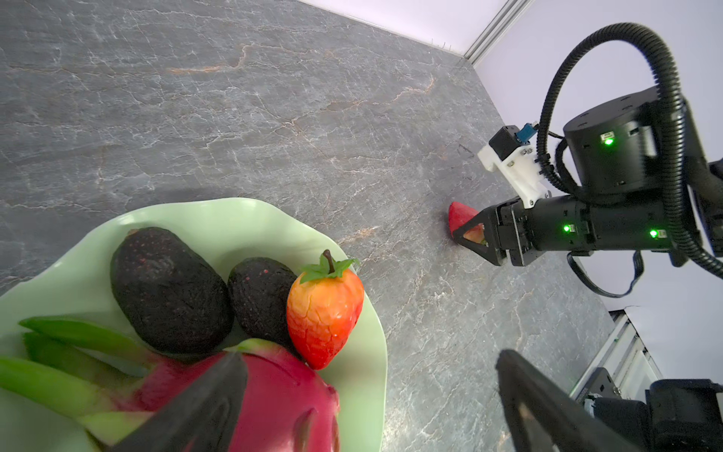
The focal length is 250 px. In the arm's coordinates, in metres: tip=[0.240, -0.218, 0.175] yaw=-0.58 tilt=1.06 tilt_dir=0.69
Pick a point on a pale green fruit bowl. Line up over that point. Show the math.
Pale green fruit bowl: at (234, 211)
Where the gripper would land: (299, 373)
Offset right in the picture ≈ -0.059 m
Offset up in the picture ≈ 0.103 m
Picture right, in the arm's axes = (cos(yaw), sin(yaw)) = (cos(-0.58), sin(-0.58)) = (0.836, -0.548)
Picture up, in the arm's axes = (-sin(yaw), cos(yaw)) = (0.548, 0.836)
Move = offset right × picture right + offset up × picture up = -0.059 × (0.836, -0.548) + 0.103 × (0.548, 0.836) = (0.007, 0.118) m
New position = tip + move = (0.240, -0.218) + (0.007, 0.118) = (0.247, -0.100) m
Length of the move = √(0.007² + 0.118²) = 0.118 m
Lined up before moving (within 0.02 m)? 0.118 ≥ 0.02, so no
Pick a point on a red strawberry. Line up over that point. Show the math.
Red strawberry: at (323, 313)
Where the gripper would land: (299, 373)
Offset right in the picture ≈ 0.006 m
Offset up in the picture ≈ 0.030 m
Picture right, in the arm's axes = (cos(yaw), sin(yaw)) = (cos(-0.58), sin(-0.58)) = (0.836, -0.548)
Picture up, in the arm's axes = (-sin(yaw), cos(yaw)) = (0.548, 0.836)
Move = offset right × picture right + offset up × picture up = 0.006 × (0.836, -0.548) + 0.030 × (0.548, 0.836) = (0.021, 0.022) m
New position = tip + move = (0.240, -0.218) + (0.021, 0.022) = (0.261, -0.196) m
Length of the move = √(0.021² + 0.022²) = 0.030 m
Lined up before moving (within 0.02 m)? 0.030 ≥ 0.02, so no
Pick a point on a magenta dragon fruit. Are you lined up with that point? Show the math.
Magenta dragon fruit: at (281, 399)
Where the gripper would land: (299, 373)
Offset right in the picture ≈ -0.011 m
Offset up in the picture ≈ -0.013 m
Picture right, in the arm's axes = (cos(yaw), sin(yaw)) = (cos(-0.58), sin(-0.58)) = (0.836, -0.548)
Picture up, in the arm's axes = (-sin(yaw), cos(yaw)) = (0.548, 0.836)
Move = offset right × picture right + offset up × picture up = -0.011 × (0.836, -0.548) + (-0.013) × (0.548, 0.836) = (-0.016, -0.005) m
New position = tip + move = (0.240, -0.218) + (-0.016, -0.005) = (0.224, -0.223) m
Length of the move = √((-0.016)² + (-0.005)²) = 0.017 m
Lined up (within 0.02 m)? 0.017 < 0.02, so yes
